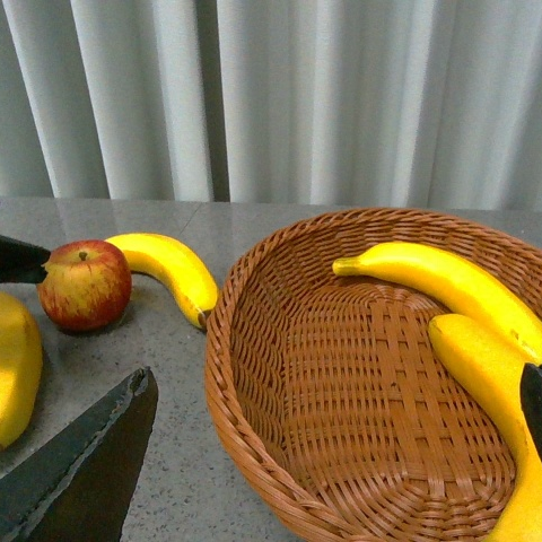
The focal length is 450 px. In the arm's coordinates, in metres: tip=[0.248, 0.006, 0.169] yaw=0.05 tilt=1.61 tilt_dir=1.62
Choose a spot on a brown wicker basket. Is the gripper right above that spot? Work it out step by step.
Brown wicker basket: pixel (341, 420)
Going straight down, the gripper lands: below the picture
Offset right in the picture ~ 0.021 m
Offset up in the picture ~ 0.128 m
Picture right, in the arm's axes = (cos(yaw), sin(yaw)) = (cos(0.05), sin(0.05)) = (0.999, 0.050)
Picture up, in the arm's axes = (-sin(yaw), cos(yaw)) = (-0.050, 0.999)
Move = offset right * picture right + offset up * picture up = 0.021 * (0.999, 0.050) + 0.128 * (-0.050, 0.999) = (0.015, 0.129) m
Goal = tip + move = (0.248, 0.006) + (0.015, 0.129) = (0.263, 0.135) m
Length of the move = sqrt(0.015**2 + 0.129**2) = 0.130 m
Lined up (within 0.02 m)? 0.130 >= 0.02, so no
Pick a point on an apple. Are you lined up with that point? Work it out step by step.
Apple: pixel (86, 288)
Going straight down, the gripper lands: below the picture
Offset right in the picture ~ -0.166 m
Offset up in the picture ~ 0.222 m
Picture right, in the arm's axes = (cos(yaw), sin(yaw)) = (cos(0.05), sin(0.05)) = (0.999, 0.050)
Picture up, in the arm's axes = (-sin(yaw), cos(yaw)) = (-0.050, 0.999)
Move = offset right * picture right + offset up * picture up = -0.166 * (0.999, 0.050) + 0.222 * (-0.050, 0.999) = (-0.177, 0.213) m
Goal = tip + move = (0.248, 0.006) + (-0.177, 0.213) = (0.071, 0.219) m
Length of the move = sqrt((-0.177)**2 + 0.213**2) = 0.277 m
Lined up (within 0.02 m)? 0.277 >= 0.02, so no
